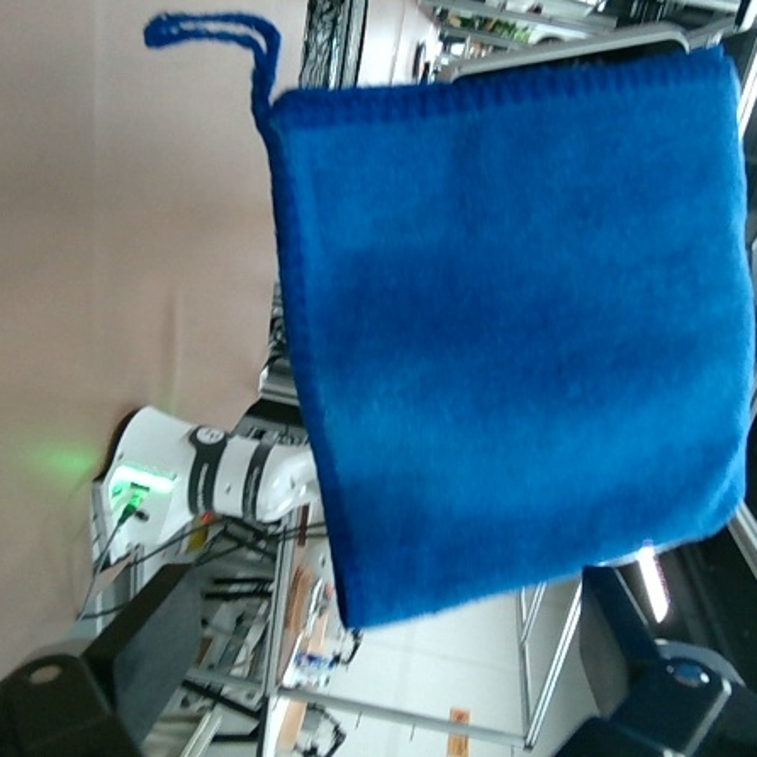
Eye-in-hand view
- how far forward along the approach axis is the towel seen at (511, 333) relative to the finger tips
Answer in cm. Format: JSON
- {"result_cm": 1.0}
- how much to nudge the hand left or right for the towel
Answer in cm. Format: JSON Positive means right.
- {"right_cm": 3.1}
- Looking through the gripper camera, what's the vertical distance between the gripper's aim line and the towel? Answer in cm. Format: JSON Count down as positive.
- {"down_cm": -6.8}
